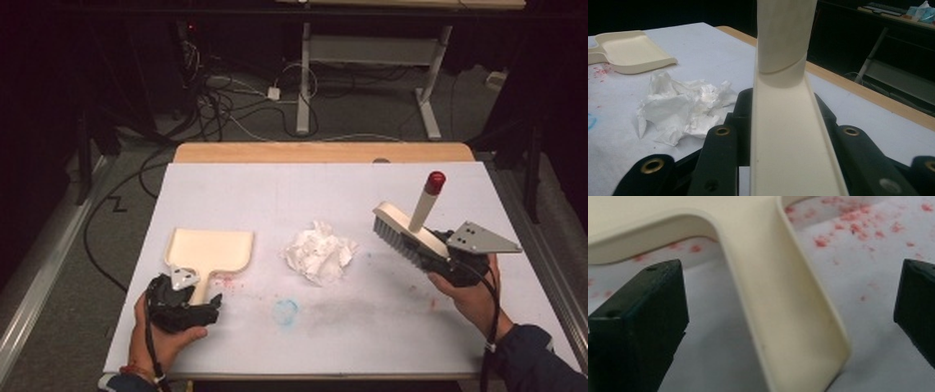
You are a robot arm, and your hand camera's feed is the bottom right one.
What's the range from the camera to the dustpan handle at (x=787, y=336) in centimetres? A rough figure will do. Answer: approx. 11 centimetres
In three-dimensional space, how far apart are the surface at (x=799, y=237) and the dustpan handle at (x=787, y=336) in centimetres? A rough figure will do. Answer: approx. 4 centimetres
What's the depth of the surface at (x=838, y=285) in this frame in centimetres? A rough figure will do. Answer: approx. 11 centimetres
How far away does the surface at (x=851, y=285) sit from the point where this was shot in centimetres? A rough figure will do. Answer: approx. 11 centimetres
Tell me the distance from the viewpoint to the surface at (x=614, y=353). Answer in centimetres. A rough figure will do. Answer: approx. 7 centimetres
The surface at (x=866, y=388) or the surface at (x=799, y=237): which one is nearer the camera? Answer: the surface at (x=866, y=388)
